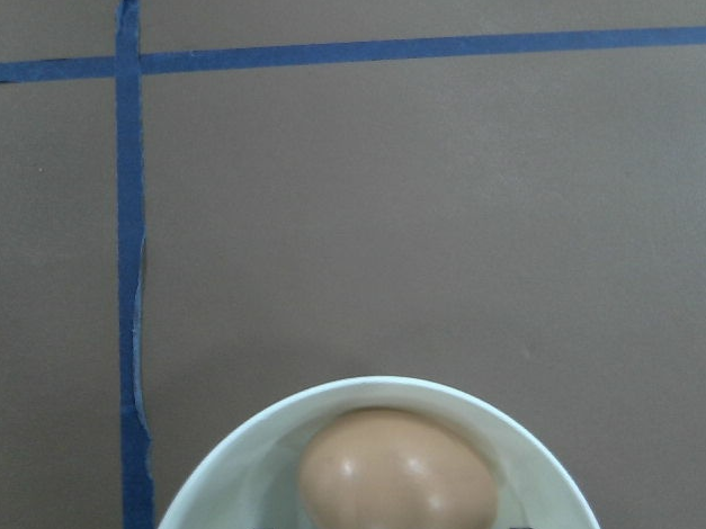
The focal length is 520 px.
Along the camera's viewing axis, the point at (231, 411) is 18 centimeters out.
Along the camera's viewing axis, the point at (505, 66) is 23 centimeters out.
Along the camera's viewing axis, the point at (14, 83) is 21 centimeters out.
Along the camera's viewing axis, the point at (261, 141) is 21 centimeters out.
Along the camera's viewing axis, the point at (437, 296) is 20 centimeters out.
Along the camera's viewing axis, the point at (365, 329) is 19 centimeters out.
